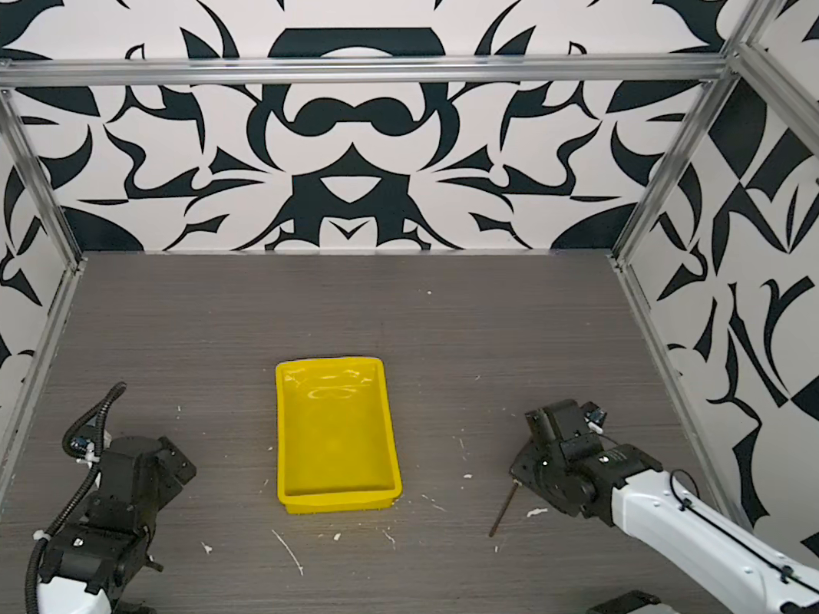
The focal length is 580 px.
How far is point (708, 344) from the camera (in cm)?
101.3
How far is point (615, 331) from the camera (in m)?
1.139
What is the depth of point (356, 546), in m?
0.859
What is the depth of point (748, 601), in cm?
46.4
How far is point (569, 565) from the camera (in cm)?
84.1
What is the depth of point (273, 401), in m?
0.924
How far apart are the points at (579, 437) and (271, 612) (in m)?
0.474
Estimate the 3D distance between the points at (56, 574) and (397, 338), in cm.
70.2
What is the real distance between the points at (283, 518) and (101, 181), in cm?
73.6
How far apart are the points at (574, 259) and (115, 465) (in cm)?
101.7
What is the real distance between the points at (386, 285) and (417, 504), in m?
0.498
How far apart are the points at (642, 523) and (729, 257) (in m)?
0.622
